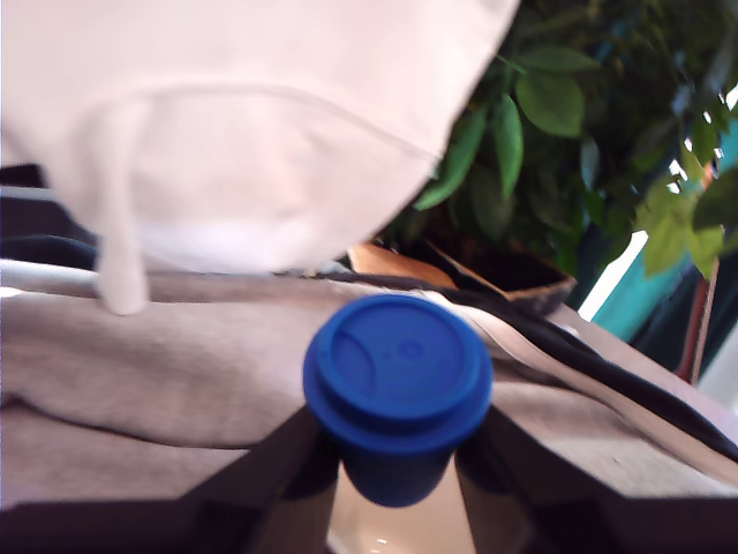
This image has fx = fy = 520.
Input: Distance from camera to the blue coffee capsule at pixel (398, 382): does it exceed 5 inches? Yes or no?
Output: no
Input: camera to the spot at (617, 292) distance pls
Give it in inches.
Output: 55.2 inches from the camera.
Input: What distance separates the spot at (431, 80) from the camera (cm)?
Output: About 28.2 centimetres.
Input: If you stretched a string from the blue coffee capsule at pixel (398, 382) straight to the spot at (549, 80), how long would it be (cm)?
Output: Estimated: 32.3 centimetres.
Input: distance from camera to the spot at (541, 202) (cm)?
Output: Somewhere near 45.8 centimetres.
